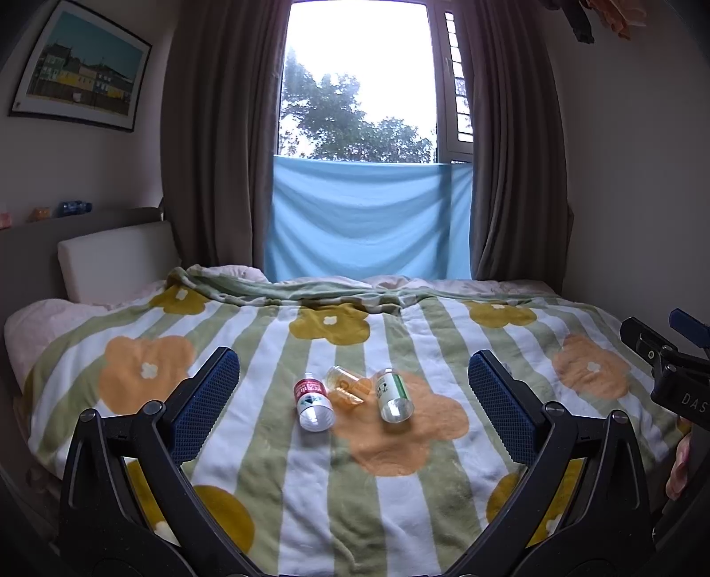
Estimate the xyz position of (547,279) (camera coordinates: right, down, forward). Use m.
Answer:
(1.045, 0.038, 1.221)

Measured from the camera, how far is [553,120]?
100.5cm

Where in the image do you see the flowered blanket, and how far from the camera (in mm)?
(400, 488), 299 mm

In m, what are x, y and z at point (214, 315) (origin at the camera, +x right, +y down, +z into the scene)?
(-0.438, 0.134, 0.770)

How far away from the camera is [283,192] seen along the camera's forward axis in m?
1.287

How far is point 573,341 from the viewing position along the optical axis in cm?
58.6

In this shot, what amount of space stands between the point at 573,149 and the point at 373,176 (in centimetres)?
109.1

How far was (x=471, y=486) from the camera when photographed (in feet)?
0.910

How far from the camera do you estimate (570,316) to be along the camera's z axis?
667 millimetres

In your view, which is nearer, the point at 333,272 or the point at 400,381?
the point at 400,381

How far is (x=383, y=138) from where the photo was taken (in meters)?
1.287

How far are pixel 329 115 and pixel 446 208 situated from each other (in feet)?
2.555

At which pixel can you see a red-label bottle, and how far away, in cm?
(314, 403), 41.2 cm

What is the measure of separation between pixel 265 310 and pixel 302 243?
0.579 metres

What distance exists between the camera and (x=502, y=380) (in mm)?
86

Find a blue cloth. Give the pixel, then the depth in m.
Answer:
(368, 218), 1.332 m

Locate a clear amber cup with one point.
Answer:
(346,387)

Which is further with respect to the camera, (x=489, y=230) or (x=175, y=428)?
(x=489, y=230)

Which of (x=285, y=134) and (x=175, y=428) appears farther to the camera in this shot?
(x=285, y=134)

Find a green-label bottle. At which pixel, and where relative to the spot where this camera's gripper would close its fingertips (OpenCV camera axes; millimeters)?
[393,396], offset (67, 182, 311)

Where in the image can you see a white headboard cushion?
(115, 262)

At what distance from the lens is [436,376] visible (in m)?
0.568

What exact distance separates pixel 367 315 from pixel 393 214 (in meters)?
0.670
